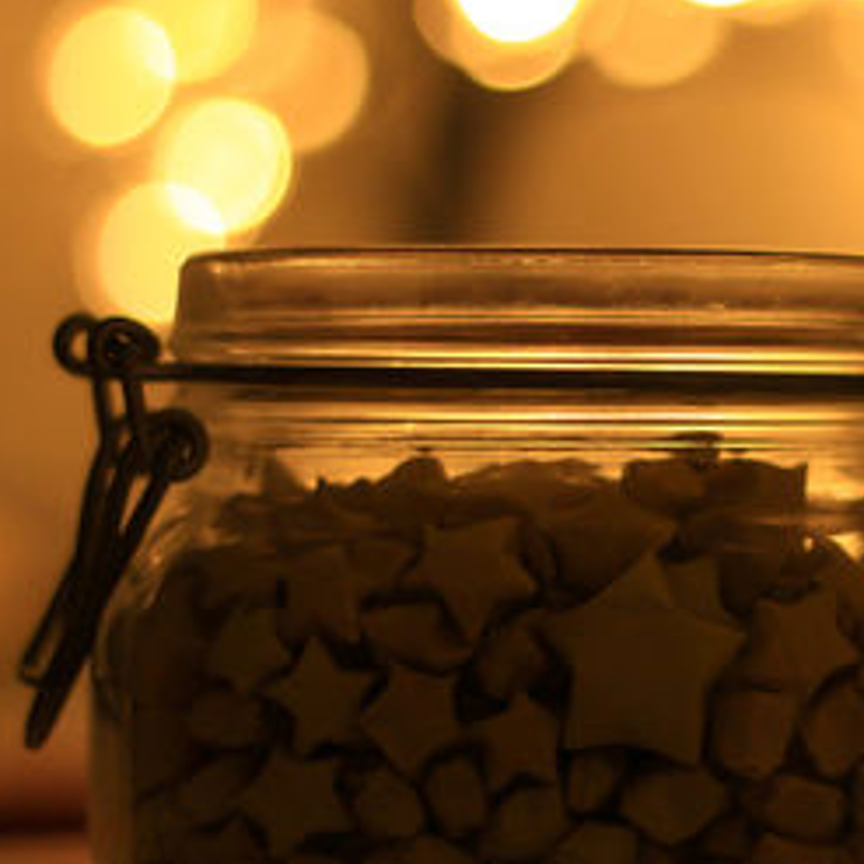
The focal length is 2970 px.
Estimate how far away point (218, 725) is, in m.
0.34
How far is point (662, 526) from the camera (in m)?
0.34
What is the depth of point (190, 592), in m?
0.35
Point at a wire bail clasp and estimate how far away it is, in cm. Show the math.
Pixel: (106, 498)
Edge pixels: (43, 743), (145, 327)
Span in pixels = sqrt((145 - 43)^2 + (743 - 327)^2) = 428 px
Physical span ≈ 5.3 cm
Distance = focal length * physical span / span in pixels = 2970 * 5.3 / 428 = 36.8 cm
